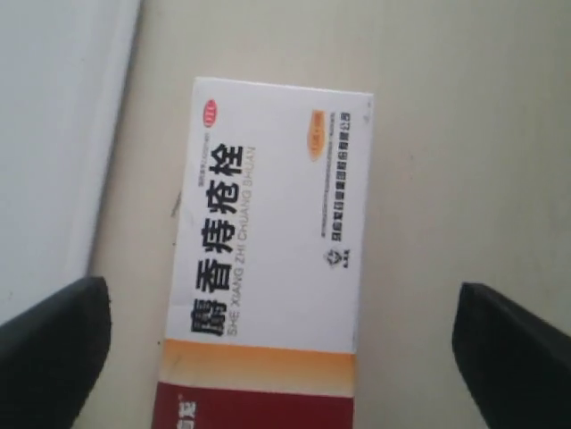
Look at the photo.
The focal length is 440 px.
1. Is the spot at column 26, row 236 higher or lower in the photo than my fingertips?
Higher.
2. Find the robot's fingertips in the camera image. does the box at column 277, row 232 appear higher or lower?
Higher.
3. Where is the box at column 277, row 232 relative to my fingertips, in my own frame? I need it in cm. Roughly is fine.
Left by 0 cm, up by 2 cm, forward by 1 cm.
